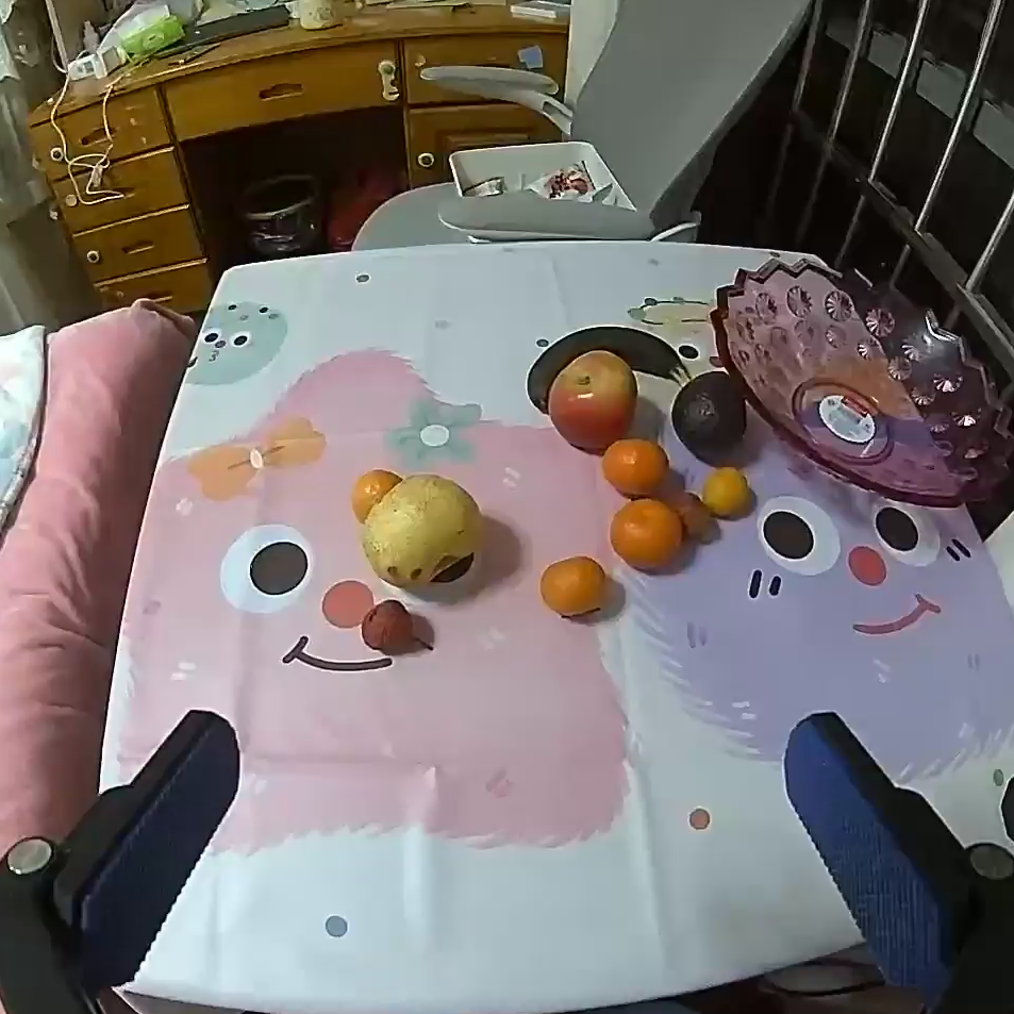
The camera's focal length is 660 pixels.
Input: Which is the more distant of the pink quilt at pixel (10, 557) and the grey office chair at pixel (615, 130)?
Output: the grey office chair
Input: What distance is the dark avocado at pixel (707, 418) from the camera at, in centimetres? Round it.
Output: 44 cm
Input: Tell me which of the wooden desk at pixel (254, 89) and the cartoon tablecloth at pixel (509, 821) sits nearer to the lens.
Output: the cartoon tablecloth
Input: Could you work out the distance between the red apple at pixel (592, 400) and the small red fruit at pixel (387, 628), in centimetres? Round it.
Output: 21 cm
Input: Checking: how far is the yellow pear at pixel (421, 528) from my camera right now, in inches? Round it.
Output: 15 in
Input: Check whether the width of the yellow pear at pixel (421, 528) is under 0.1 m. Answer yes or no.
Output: yes
